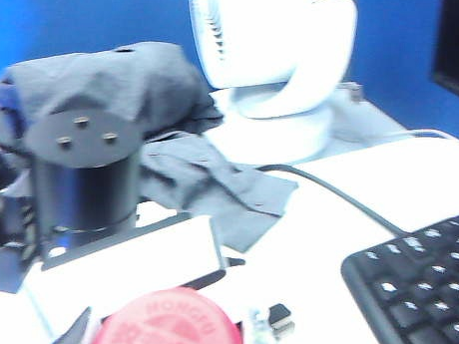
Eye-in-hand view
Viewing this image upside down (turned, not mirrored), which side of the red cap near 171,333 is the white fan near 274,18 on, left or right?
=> Left
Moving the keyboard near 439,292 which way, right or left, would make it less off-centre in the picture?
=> Left
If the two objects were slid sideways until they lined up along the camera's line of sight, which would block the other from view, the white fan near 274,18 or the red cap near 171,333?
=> The red cap
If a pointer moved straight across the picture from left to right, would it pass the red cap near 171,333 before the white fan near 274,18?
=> Yes
